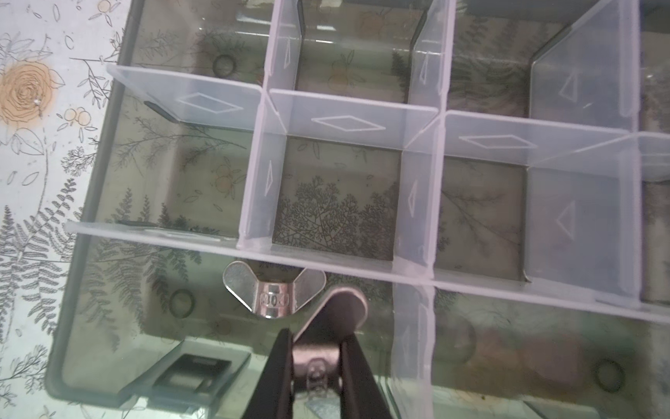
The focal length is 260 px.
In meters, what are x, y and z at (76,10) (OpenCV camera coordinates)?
(-0.183, -0.132, 0.167)

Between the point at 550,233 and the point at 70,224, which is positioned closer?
the point at 70,224

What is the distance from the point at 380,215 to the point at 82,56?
22.6 cm

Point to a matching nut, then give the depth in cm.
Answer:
[272,293], 13.7 cm

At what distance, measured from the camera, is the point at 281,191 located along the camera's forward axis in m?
0.159

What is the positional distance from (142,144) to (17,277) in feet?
0.402

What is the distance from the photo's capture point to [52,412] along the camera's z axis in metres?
0.148

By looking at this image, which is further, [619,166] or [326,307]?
[619,166]

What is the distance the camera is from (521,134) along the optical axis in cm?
11.9

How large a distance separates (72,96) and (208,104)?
12.0 centimetres

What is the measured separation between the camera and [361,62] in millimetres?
166

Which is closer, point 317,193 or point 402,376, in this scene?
point 402,376

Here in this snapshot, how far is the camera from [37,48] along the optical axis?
164 millimetres

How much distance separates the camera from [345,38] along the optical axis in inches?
6.40

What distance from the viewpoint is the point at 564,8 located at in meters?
0.129

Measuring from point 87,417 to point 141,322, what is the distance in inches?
2.29

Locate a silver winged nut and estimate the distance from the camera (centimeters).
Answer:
(346, 308), 8.2 centimeters

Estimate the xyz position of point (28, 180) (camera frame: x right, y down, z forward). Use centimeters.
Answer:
(-20.2, -1.8, 15.7)

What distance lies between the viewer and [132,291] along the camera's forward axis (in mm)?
154
